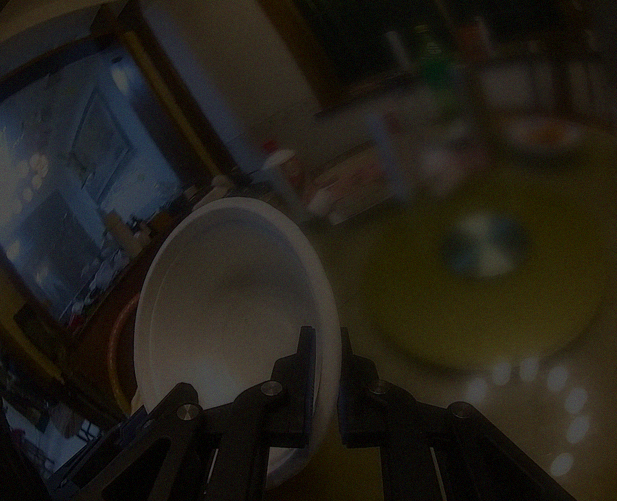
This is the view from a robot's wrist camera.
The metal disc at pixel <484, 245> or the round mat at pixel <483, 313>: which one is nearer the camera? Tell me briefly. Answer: I'd say the round mat.
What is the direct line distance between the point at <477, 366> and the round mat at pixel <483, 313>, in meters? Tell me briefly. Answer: Roughly 0.058 meters.
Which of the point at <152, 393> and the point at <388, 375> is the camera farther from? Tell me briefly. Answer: The point at <388, 375> sits farther back.
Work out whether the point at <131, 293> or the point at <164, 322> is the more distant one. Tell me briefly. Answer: the point at <131, 293>
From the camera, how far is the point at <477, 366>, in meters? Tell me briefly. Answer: It's roughly 0.190 meters from the lens.
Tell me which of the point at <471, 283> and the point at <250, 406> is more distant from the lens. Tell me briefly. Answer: The point at <471, 283> is further.
